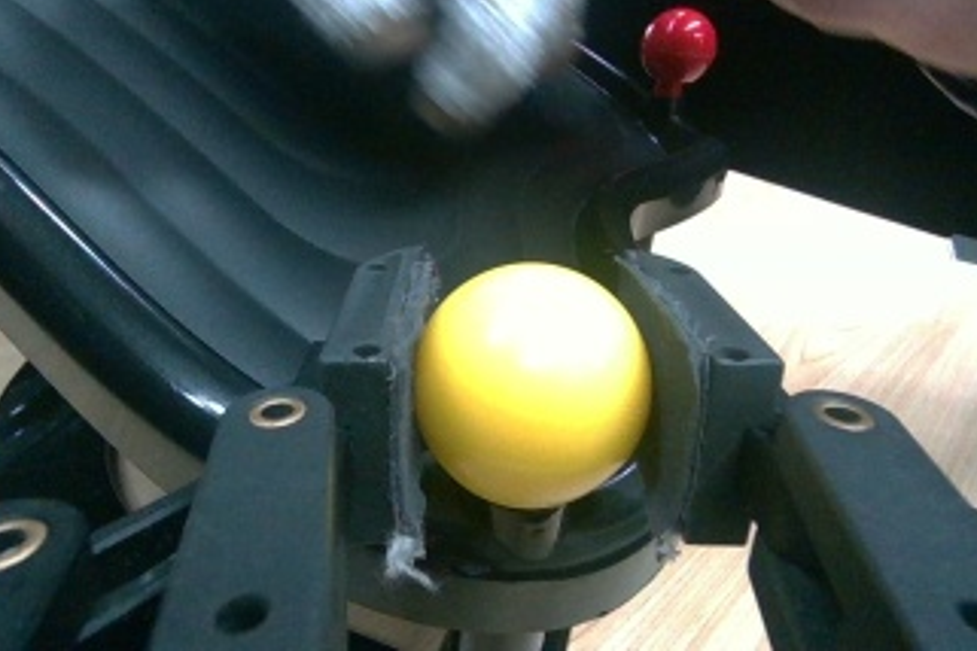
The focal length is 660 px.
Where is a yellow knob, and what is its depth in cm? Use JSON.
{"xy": [534, 381], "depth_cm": 8.3}
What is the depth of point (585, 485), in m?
0.09
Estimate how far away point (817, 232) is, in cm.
47.2
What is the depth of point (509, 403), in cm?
8.2
